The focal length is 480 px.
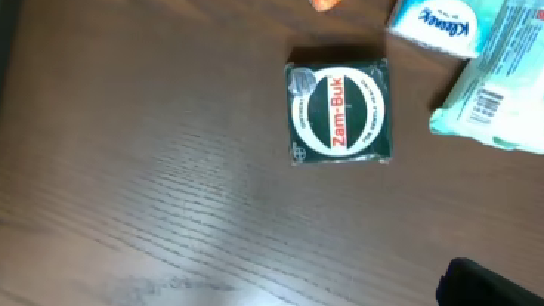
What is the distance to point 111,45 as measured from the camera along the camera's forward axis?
321 millimetres

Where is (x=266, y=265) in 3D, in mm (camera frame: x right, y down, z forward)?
(-5, 80, 353)

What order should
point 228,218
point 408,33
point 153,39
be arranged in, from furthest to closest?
point 228,218
point 153,39
point 408,33

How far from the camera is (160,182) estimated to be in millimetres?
342

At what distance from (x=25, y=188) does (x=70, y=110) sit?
73 mm

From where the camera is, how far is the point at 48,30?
12.60 inches

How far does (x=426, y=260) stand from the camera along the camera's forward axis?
0.348m

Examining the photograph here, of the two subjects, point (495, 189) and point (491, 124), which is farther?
point (495, 189)

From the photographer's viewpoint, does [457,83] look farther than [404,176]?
No

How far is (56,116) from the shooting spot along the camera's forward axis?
0.334m

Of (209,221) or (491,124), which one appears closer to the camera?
(491,124)

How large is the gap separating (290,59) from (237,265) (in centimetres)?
15.2

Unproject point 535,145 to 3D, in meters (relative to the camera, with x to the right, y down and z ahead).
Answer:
(0.148, -0.005, 0.296)

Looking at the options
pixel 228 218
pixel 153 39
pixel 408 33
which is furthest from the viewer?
pixel 228 218

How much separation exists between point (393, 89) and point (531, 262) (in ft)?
0.479

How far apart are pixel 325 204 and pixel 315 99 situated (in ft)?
0.263

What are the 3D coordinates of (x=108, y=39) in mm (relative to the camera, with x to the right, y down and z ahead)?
(-115, -80, 321)

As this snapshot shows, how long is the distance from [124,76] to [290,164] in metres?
0.131

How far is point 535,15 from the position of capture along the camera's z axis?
0.278 m

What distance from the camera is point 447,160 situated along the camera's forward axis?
33.3 cm

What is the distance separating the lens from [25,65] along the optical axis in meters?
0.326

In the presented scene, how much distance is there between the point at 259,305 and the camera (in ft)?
1.181

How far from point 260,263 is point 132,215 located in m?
0.100
